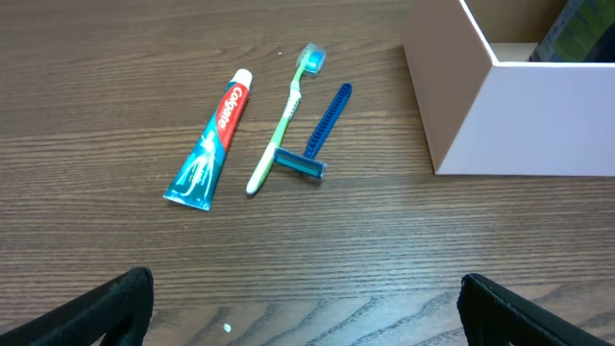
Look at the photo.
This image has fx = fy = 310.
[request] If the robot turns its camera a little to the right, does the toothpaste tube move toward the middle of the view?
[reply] No
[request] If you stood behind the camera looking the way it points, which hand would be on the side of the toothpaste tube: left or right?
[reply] Left
